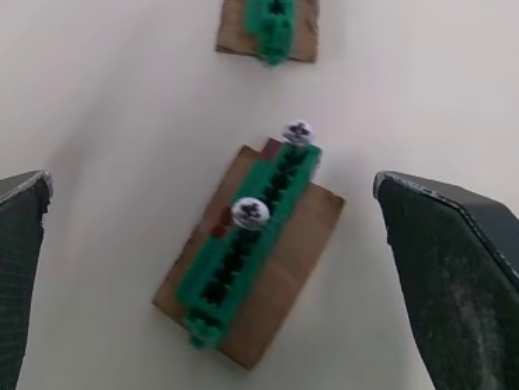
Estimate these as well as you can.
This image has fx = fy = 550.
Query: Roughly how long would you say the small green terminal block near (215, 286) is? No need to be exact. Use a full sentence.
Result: Measured along its longest side, the small green terminal block near (215, 286) is about 5 cm.
